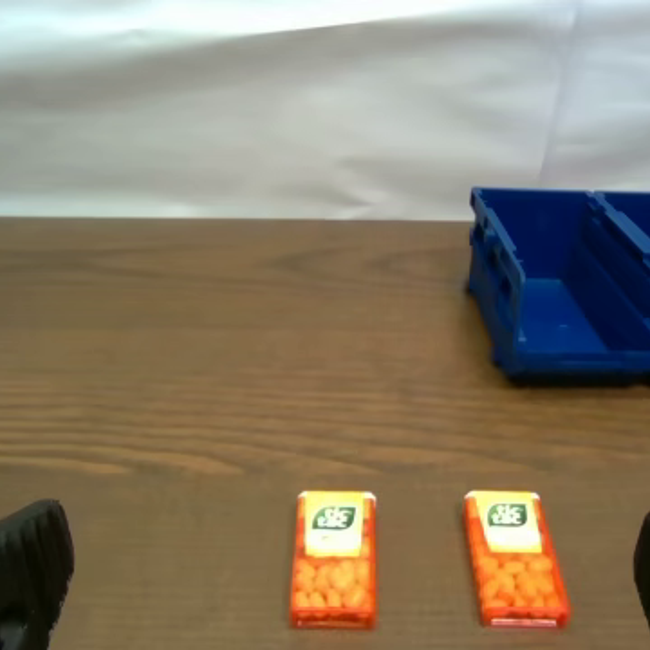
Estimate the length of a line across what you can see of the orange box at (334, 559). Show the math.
Physical span: about 3.7 cm
Edge pixels: (293, 559), (374, 559)
Apparent span = 374 - 293 = 81 px
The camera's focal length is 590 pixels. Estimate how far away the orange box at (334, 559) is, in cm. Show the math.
Distance from the camera = focal length * physical span / apparent span = 590 * 3.7 / 81 = 27.0 cm
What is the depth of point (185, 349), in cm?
41.5
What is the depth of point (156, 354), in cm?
40.8
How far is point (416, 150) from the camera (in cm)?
57.0
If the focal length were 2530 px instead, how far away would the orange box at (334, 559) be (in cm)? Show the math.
Distance from the camera = focal length * physical span / apparent span = 2530 * 3.7 / 81 = 115.6 cm
